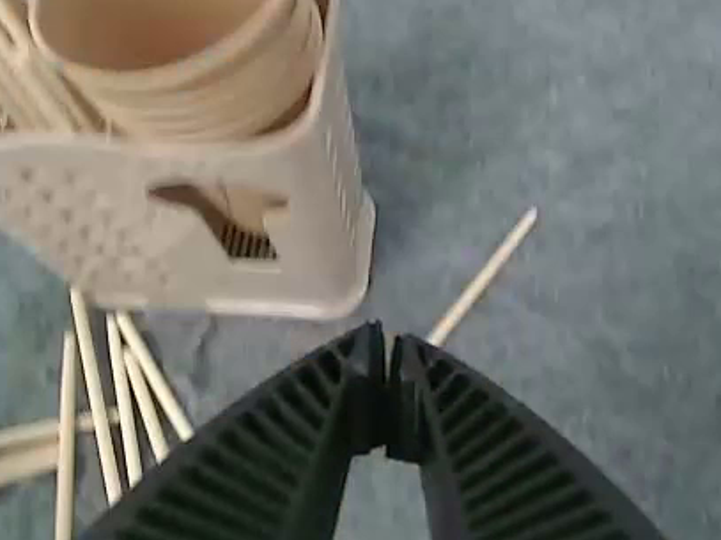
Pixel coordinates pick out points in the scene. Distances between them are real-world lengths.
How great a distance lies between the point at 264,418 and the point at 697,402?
28.1 centimetres

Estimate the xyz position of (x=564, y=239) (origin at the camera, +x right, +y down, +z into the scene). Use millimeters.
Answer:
(96, -14, 374)

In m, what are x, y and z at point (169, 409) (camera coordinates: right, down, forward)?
(-0.084, 0.061, 0.369)

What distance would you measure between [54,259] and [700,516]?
0.28m

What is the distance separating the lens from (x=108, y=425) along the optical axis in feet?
1.23

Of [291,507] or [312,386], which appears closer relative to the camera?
[291,507]

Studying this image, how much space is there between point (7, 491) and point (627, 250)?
295 millimetres

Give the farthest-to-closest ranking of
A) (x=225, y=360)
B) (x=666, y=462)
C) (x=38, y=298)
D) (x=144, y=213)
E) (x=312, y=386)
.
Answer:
(x=38, y=298)
(x=225, y=360)
(x=666, y=462)
(x=144, y=213)
(x=312, y=386)

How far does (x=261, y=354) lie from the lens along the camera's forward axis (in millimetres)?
373

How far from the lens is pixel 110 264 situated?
343 millimetres

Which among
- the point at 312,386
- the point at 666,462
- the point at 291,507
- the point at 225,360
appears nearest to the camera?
the point at 291,507

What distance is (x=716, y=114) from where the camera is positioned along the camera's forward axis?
1.274 ft

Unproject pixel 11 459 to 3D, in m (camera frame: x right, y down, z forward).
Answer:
(-0.152, 0.082, 0.376)

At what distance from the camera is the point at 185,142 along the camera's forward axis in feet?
0.82

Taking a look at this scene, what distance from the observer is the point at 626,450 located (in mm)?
336

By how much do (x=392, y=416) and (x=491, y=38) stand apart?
1.107 feet

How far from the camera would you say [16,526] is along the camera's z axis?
1.197 feet

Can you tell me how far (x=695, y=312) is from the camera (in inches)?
13.91

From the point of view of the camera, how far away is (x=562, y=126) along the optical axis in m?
0.40

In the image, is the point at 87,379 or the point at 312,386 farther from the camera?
the point at 87,379

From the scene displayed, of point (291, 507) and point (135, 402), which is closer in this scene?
point (291, 507)

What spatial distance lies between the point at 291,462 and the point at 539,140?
0.32 meters

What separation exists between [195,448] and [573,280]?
0.949 ft
